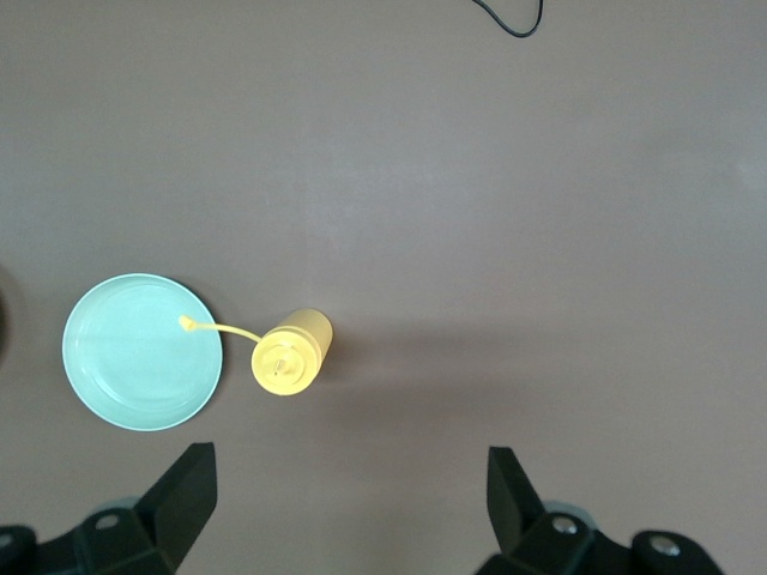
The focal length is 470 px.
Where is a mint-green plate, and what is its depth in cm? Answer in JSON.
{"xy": [145, 374], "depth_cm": 59.1}
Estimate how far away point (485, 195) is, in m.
0.578
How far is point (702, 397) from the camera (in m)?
0.599
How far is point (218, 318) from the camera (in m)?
0.591
